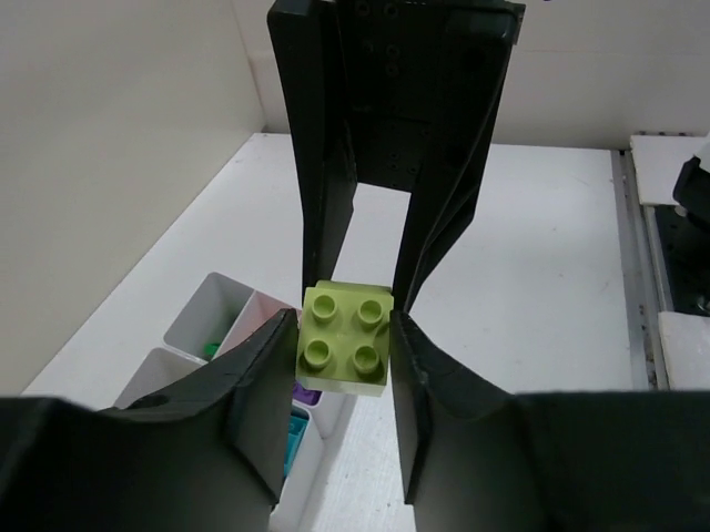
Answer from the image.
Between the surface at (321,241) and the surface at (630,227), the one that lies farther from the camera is the surface at (630,227).
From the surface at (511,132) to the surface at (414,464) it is 0.835 metres.
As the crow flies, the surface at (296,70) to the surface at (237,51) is 0.799 metres.
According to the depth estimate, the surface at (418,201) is 0.166 metres from the camera.
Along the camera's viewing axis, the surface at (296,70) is 0.156 metres out.
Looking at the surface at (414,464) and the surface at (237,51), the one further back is the surface at (237,51).
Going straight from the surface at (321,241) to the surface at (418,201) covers 0.045 metres.
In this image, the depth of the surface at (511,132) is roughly 0.811 metres.
